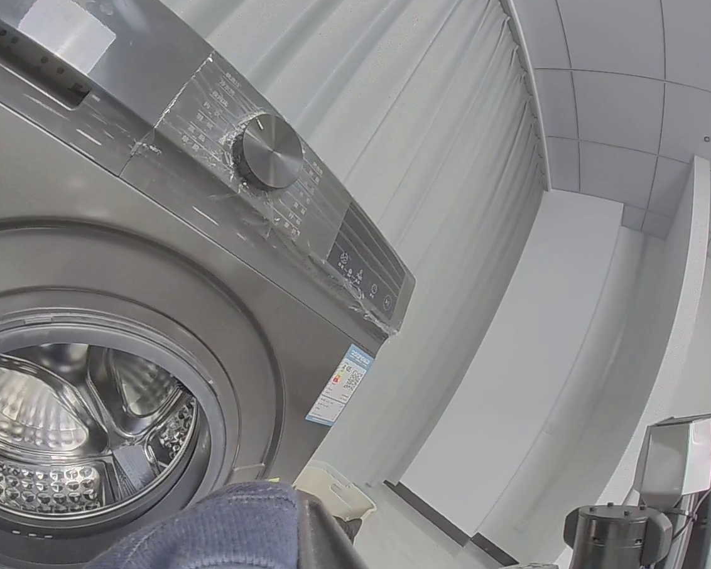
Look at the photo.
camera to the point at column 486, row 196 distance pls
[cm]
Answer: 185.7
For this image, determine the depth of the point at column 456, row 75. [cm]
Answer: 137.7
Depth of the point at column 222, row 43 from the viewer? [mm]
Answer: 650
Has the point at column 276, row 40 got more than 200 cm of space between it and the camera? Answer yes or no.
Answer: No.
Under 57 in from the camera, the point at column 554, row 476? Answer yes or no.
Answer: No.
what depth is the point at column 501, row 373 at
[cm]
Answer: 230.6
